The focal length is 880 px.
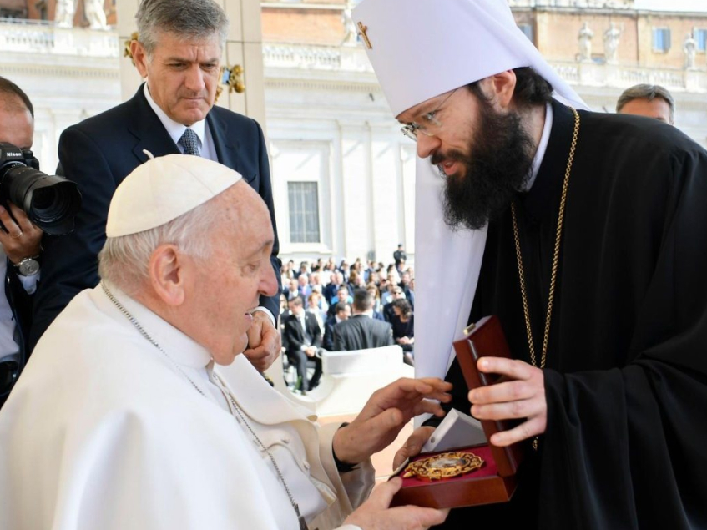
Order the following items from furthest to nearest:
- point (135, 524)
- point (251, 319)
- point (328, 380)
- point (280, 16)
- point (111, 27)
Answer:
point (280, 16) → point (111, 27) → point (328, 380) → point (251, 319) → point (135, 524)

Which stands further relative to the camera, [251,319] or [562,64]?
[562,64]

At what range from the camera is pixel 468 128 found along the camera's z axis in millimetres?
2064

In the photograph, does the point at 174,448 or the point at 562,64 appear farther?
the point at 562,64

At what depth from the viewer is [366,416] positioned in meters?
2.13

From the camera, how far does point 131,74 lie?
496 centimetres

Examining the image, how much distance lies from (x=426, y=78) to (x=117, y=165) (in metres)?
1.07

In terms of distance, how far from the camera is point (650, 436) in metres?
1.69

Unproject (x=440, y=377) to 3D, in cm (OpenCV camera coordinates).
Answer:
(21, 28, 217)

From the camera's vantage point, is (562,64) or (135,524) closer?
(135,524)

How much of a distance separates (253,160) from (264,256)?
1.35 metres

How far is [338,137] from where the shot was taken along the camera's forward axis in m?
28.4

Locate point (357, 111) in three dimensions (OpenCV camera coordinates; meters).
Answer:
(0.14, -4.97, 28.53)

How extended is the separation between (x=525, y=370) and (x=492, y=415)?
117 mm

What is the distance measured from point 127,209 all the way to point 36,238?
95 cm

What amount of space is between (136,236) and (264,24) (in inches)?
1370

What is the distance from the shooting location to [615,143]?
6.52 feet

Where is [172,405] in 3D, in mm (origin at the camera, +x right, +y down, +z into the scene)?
(-314, 243, 1549)

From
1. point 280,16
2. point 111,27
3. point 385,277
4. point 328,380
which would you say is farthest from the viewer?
point 280,16

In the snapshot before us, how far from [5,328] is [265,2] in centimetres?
3384

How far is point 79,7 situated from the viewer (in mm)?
32908

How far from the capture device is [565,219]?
2.03 m

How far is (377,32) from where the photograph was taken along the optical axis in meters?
2.31
